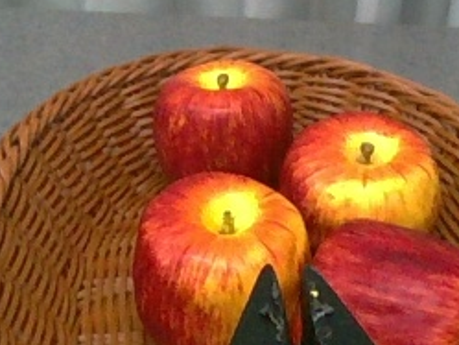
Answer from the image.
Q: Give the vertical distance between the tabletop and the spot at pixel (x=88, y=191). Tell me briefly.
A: It's 2.8 cm up.
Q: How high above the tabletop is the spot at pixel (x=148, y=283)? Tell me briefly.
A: It's 5.6 cm up.
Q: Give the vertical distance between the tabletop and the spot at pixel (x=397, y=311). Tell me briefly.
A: It's 7.2 cm up.
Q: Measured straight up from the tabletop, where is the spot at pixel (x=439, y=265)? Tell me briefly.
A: Its height is 7.9 cm.
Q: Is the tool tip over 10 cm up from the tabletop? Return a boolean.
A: true
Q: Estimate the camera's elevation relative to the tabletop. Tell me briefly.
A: It's 24.0 cm up.
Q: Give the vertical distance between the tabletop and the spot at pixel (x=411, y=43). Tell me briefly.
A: Its height is 0.0 cm.
